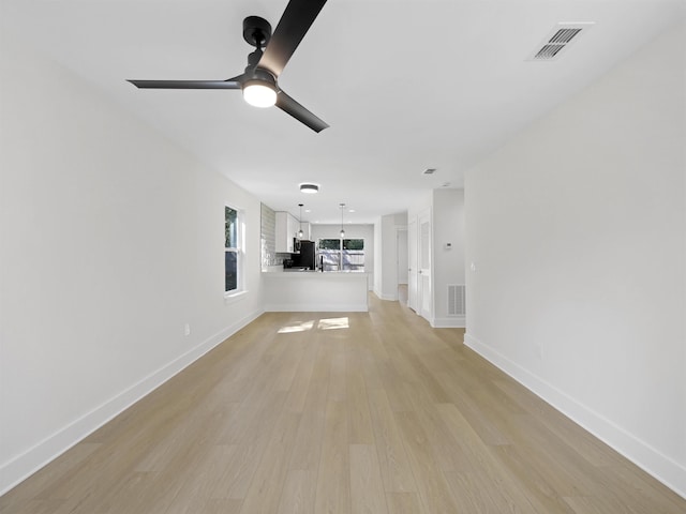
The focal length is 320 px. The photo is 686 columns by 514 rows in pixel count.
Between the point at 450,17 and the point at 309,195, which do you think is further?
the point at 309,195

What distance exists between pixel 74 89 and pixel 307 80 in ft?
5.06

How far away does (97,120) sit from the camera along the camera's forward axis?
235cm

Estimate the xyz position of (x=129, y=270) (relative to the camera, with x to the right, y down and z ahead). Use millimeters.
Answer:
(-1773, 111, 2680)

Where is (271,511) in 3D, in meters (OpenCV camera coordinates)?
(-0.34, 1.22, 1.55)

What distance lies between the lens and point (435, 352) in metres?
4.12

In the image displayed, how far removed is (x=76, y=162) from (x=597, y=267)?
3609 millimetres

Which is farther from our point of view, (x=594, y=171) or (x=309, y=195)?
(x=309, y=195)

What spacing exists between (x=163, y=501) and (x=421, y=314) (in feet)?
18.4

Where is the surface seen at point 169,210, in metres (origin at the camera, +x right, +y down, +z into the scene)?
(-1.77, -0.48, 3.30)

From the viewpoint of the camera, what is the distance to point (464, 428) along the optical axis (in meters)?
2.29

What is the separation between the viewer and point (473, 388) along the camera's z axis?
300 centimetres

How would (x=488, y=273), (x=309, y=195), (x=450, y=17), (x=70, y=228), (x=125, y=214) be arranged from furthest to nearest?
(x=309, y=195), (x=488, y=273), (x=125, y=214), (x=70, y=228), (x=450, y=17)

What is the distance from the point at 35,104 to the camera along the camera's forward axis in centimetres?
189

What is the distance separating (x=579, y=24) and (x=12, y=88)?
3027mm

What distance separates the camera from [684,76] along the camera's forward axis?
1671 mm

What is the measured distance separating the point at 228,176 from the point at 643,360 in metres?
4.75

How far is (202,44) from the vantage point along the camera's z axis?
181 cm

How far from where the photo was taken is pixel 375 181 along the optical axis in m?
4.96

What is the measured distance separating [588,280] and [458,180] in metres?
3.00

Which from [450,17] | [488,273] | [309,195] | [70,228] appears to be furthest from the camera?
[309,195]

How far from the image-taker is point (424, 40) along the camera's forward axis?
1785mm

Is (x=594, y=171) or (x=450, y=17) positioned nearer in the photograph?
(x=450, y=17)
